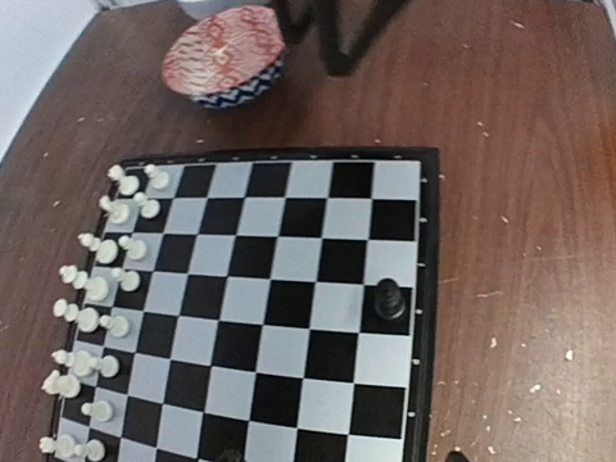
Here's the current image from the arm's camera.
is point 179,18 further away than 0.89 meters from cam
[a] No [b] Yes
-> [a] No
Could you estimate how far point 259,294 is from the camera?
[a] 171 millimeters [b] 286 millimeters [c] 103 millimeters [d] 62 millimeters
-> [b] 286 millimeters
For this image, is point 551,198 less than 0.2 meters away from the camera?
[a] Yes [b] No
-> [b] No
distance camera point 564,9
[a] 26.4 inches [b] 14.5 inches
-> [b] 14.5 inches
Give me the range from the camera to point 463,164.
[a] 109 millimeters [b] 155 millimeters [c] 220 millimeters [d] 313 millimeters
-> [d] 313 millimeters
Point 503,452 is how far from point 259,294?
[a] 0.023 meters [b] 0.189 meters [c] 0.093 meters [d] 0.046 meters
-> [b] 0.189 meters
